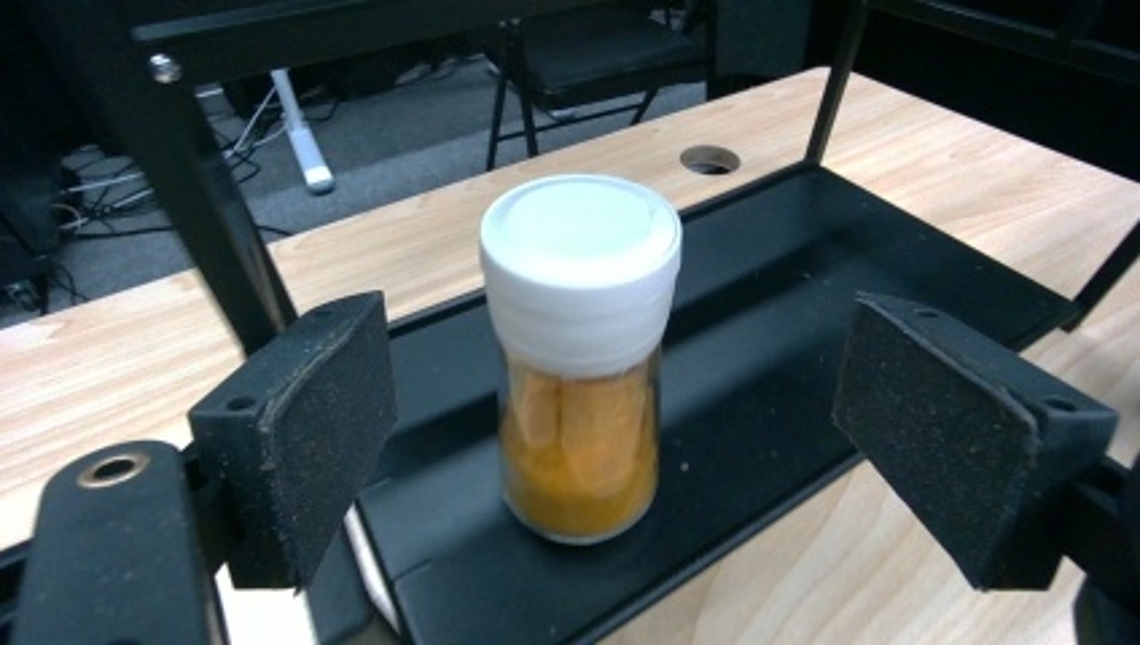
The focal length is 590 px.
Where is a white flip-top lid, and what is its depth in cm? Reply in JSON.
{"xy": [579, 235], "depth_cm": 15.7}
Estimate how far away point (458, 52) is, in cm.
225.5
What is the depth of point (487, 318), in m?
0.337
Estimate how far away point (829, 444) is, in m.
0.271
